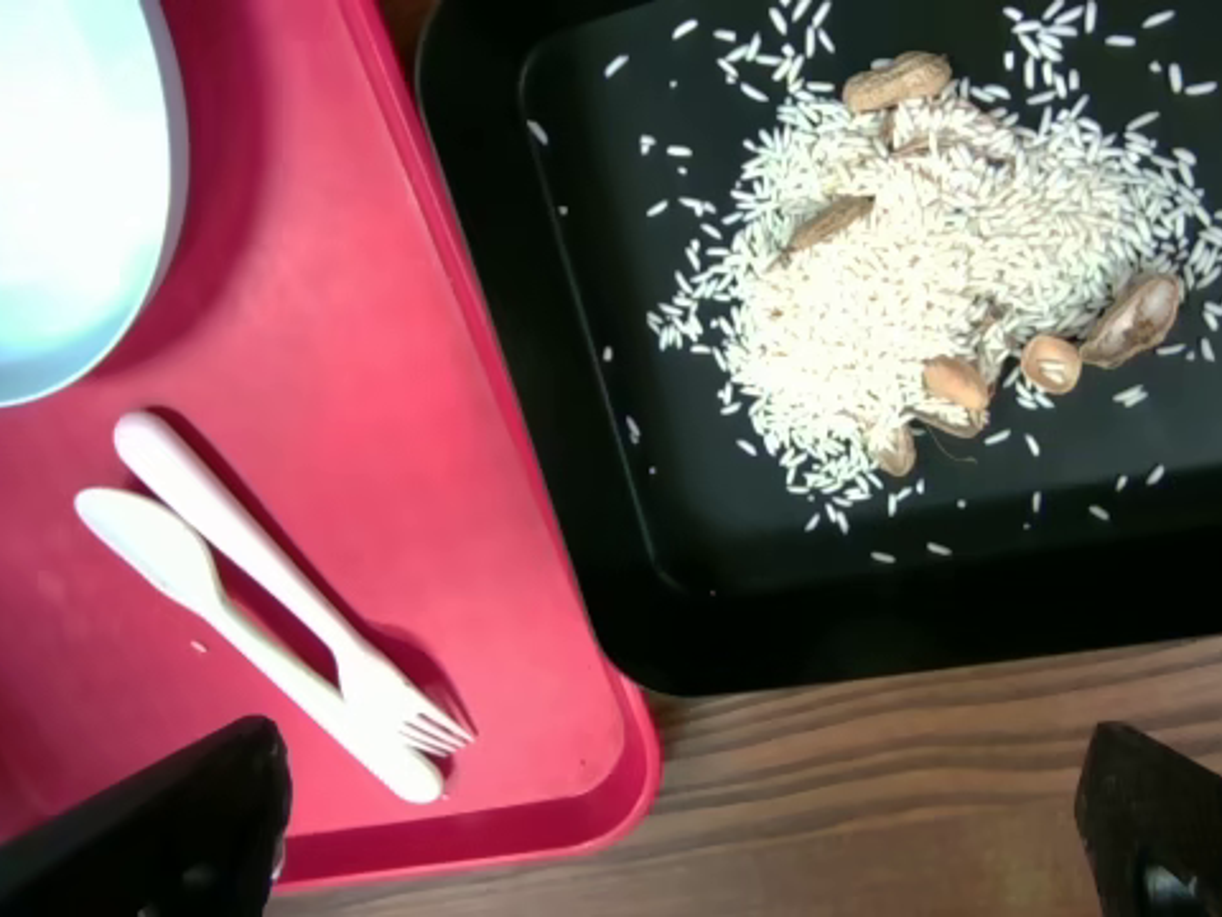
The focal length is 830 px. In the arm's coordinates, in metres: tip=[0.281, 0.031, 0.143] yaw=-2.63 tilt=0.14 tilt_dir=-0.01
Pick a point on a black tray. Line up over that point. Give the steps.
Black tray: at (737, 602)
Where the gripper would land: (751, 395)
Offset right in the picture ≈ -0.002 m
Offset up in the picture ≈ -0.067 m
Picture right, in the arm's axes = (cos(yaw), sin(yaw)) = (cos(-2.63), sin(-2.63)) = (-0.872, -0.490)
Picture up, in the arm's axes = (-sin(yaw), cos(yaw)) = (0.490, -0.872)
Move = offset right · picture right + offset up · picture up = -0.002 · (-0.872, -0.490) + (-0.067) · (0.490, -0.872) = (-0.031, 0.059) m
Goal = tip + move = (0.281, 0.031) + (-0.031, 0.059) = (0.250, 0.090) m
Length of the move = √((-0.031)² + 0.059²) = 0.067 m
Already lined up (within 0.02 m)? 0.067 ≥ 0.02, so no
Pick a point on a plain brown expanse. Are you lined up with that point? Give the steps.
Plain brown expanse: at (869, 798)
Where the gripper would land: (751, 395)
Offset right in the picture ≈ 0.045 m
Offset up in the picture ≈ -0.144 m
Picture right, in the arm's axes = (cos(yaw), sin(yaw)) = (cos(-2.63), sin(-2.63)) = (-0.872, -0.490)
Picture up, in the arm's axes = (-sin(yaw), cos(yaw)) = (0.490, -0.872)
Move = offset right · picture right + offset up · picture up = 0.045 · (-0.872, -0.490) + (-0.144) · (0.490, -0.872) = (-0.110, 0.104) m
Goal = tip + move = (0.281, 0.031) + (-0.110, 0.104) = (0.171, 0.135) m
Length of the move = √((-0.110)² + 0.104²) = 0.151 m
Lined up (within 0.02 m)? 0.151 ≥ 0.02, so no
